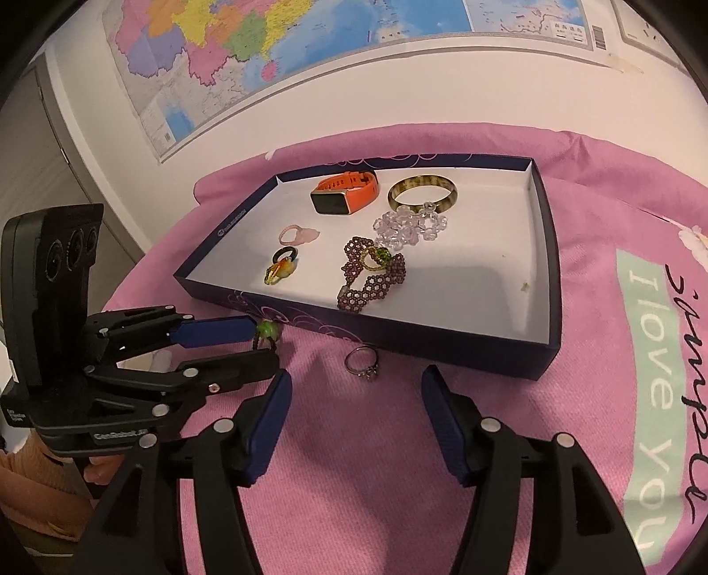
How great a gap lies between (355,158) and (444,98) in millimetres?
142

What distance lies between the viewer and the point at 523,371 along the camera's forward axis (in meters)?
0.102

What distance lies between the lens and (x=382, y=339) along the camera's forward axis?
0.133 metres

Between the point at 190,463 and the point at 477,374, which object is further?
the point at 477,374

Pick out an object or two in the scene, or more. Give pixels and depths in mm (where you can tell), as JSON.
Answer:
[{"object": "green-bead ring", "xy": [267, 330]}, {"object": "dark blue tray", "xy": [548, 274], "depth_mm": 116}, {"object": "orange watch", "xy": [345, 194], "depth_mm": 224}, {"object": "silver ring", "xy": [363, 362]}]

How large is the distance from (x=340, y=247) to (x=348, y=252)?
0.018 m

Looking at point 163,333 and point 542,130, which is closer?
point 163,333

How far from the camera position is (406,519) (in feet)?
0.280

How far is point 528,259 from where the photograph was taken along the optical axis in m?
0.149

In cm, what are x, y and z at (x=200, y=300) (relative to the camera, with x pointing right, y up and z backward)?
(-15.0, 0.5, -23.3)

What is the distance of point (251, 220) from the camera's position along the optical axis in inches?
11.17

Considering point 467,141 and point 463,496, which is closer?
point 463,496

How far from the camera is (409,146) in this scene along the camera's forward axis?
0.913ft

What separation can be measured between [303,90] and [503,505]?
0.436m

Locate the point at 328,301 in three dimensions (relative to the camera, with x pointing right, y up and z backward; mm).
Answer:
(-18, 3, -177)

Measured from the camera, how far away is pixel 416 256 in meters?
0.179

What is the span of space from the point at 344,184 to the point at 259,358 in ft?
0.711

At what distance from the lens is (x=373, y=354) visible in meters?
0.144
